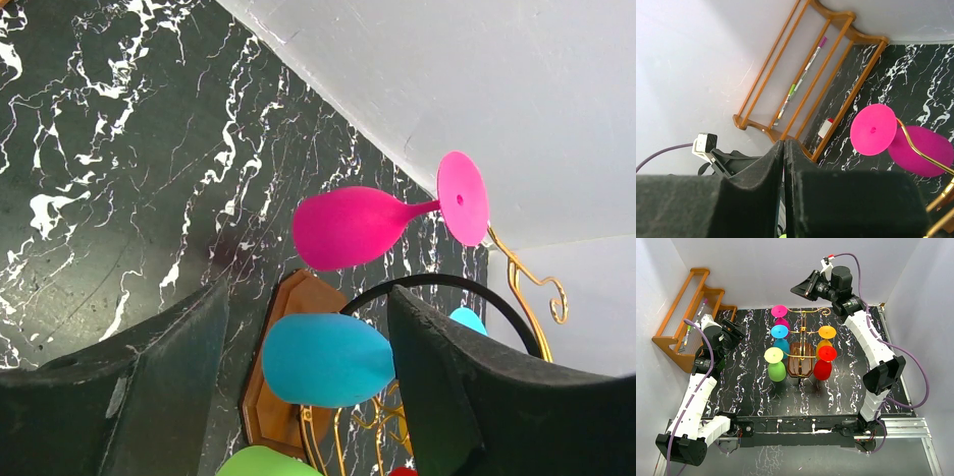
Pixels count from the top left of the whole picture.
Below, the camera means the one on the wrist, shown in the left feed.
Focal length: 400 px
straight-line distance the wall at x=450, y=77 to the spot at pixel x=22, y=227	0.56m
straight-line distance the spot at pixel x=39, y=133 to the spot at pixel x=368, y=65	0.44m
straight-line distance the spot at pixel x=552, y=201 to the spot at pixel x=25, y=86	0.87m
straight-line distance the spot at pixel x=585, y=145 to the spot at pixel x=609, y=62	0.17m
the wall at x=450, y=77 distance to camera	0.59m
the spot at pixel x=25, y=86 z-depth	0.34m
